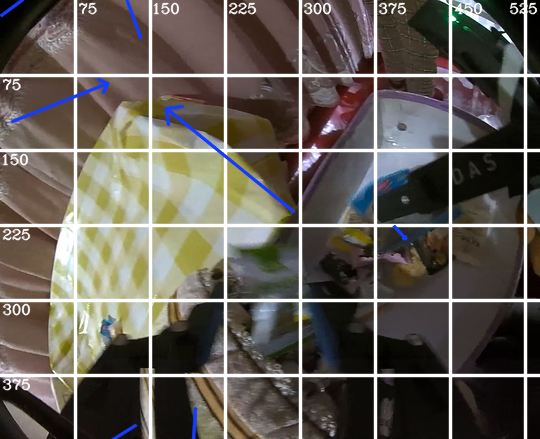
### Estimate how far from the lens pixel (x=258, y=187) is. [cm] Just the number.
21.5

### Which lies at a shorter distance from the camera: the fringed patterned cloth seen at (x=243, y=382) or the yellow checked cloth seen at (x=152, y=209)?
fringed patterned cloth

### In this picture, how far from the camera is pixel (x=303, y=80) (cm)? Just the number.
73.3

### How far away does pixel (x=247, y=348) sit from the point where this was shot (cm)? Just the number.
12.5

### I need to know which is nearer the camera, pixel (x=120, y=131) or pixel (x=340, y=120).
pixel (x=120, y=131)

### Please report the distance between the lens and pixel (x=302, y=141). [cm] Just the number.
95.5

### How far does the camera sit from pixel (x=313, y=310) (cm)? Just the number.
9.2

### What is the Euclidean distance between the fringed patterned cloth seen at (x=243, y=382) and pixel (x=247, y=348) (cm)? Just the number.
2.5

